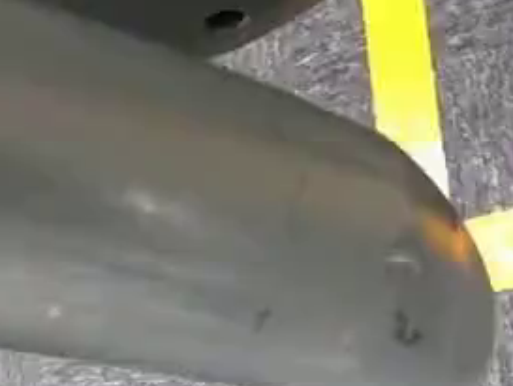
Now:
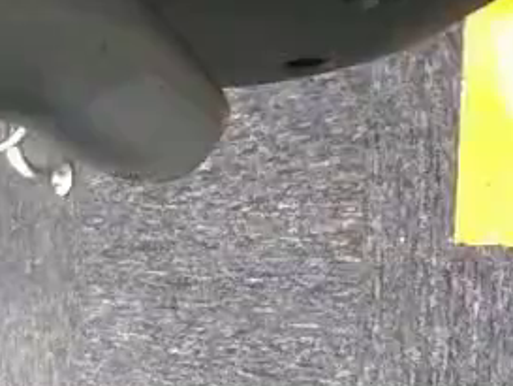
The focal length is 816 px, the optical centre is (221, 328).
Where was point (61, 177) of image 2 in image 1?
hidden
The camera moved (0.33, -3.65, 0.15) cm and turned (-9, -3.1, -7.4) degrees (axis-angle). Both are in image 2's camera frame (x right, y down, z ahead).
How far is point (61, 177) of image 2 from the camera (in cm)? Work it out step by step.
Match in image 1: hidden, so can't triangulate
Depth by eye: about 116.1 cm
